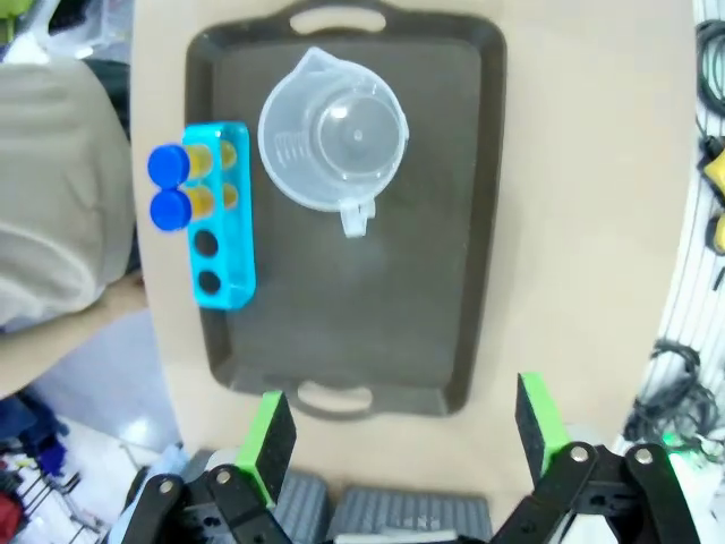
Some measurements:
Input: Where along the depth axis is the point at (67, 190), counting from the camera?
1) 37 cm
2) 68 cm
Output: 1
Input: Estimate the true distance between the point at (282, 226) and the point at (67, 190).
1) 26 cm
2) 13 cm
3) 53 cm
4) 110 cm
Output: 1
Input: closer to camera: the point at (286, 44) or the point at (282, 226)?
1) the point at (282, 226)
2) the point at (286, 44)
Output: 2
